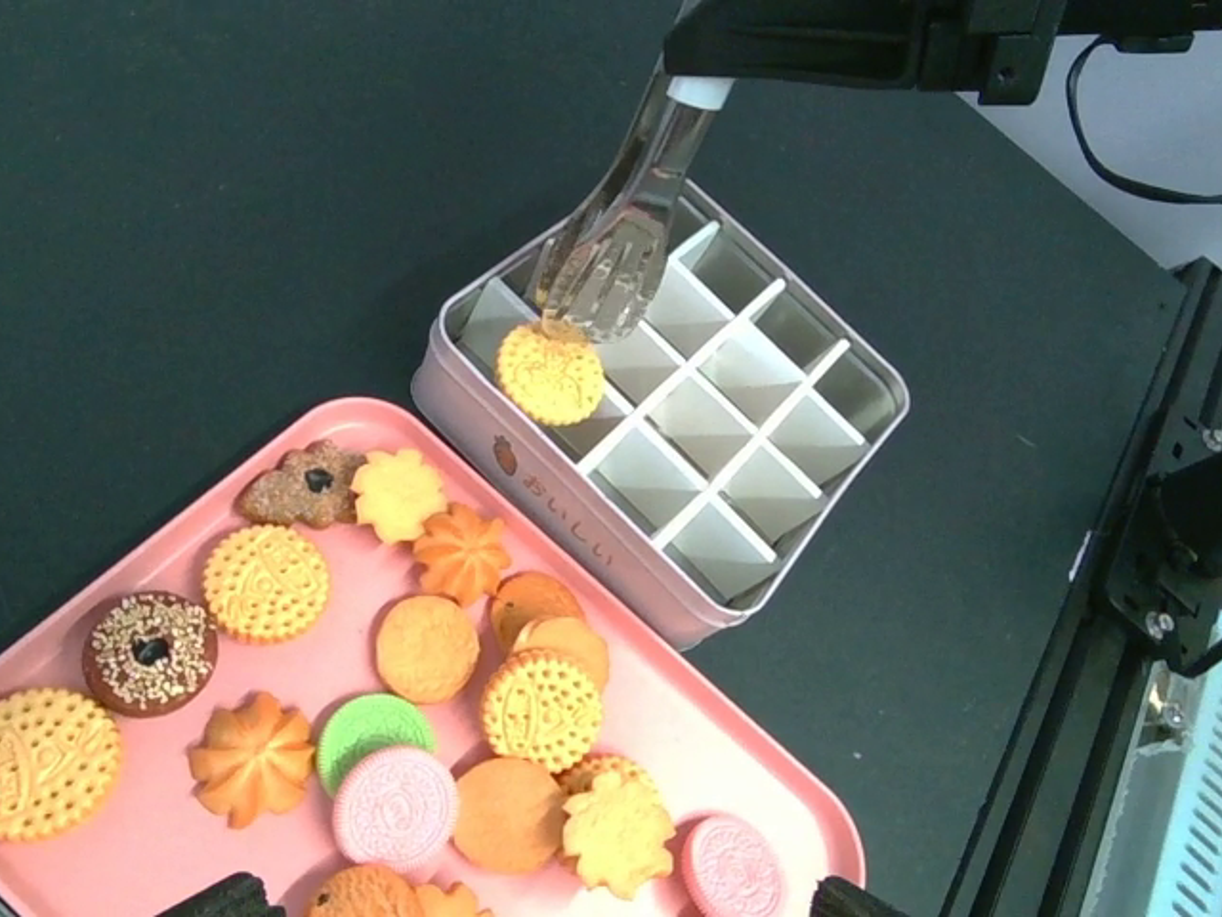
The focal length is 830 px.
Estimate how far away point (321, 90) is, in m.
0.454
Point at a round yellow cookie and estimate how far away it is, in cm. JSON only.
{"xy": [266, 577], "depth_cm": 31.6}
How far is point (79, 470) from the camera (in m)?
0.324
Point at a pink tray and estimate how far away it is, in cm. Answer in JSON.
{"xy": [153, 851], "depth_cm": 27.5}
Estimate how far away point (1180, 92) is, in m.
0.631
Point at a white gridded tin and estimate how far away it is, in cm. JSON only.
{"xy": [682, 491], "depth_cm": 36.3}
